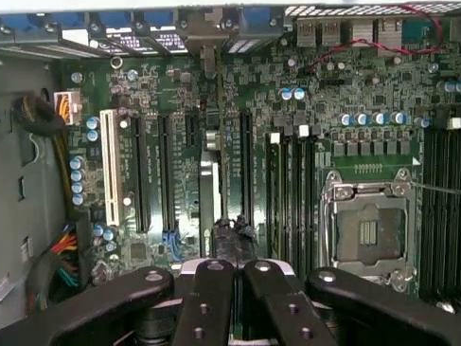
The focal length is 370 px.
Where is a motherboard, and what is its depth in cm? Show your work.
Pixel: (297, 141)
Edges: (71, 159), (428, 155)
Span in pixels = sqrt((428 - 71)**2 + (159 - 155)**2) = 357 px
Real span ~ 27.5 cm
Depth = focal length * real span / span in pixels = 370 * 27.5 / 357 = 28.5 cm
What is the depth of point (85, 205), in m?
0.286
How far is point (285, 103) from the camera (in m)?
0.283
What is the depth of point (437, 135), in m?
0.285
